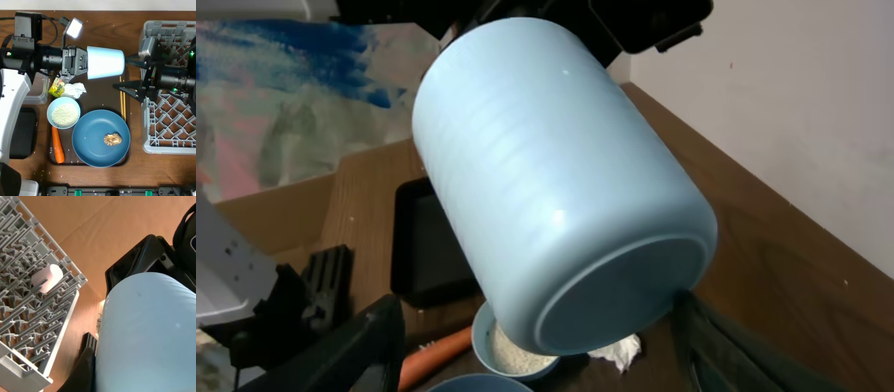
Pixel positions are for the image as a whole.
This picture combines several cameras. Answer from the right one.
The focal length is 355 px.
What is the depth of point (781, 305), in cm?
45.9
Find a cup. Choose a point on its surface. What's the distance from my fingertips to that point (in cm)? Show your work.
Where the fingertips would meet: at (541, 323), depth ≈ 9.5 cm
Cup: at (556, 186), depth ≈ 7.3 cm
Ahead = object depth - fingertip depth = 7.3 - 9.5 = -2.2 cm
Right of the fingertips ≈ 0.3 cm
Down from the fingertips ≈ -3.6 cm
Distance = √(ahead² + right² + down²) = √((-2.2)² + 0.3² + (-3.6)²) = 4.2 cm
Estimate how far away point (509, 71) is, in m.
0.095
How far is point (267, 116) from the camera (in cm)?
79.4
